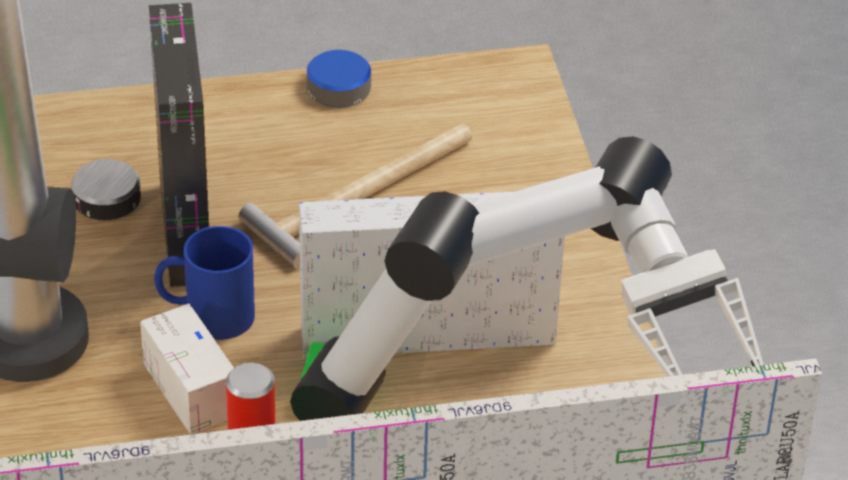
Q: Can you tell me whether the box at pixel 187,367 or the can at pixel 338,78 is closer to the camera? Return JSON.
A: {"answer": "box"}
Q: What's the depth of the point at 671,438 in this frame, in metres? Return JSON.
A: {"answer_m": 2.39}
Q: Quick sanity check: the hammer at pixel 354,190 more than 4.3m out from the camera? Return JSON.
A: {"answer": false}
Q: please estimate depth for the point at 166,267
Give it in metres. Return JSON.
A: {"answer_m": 2.91}
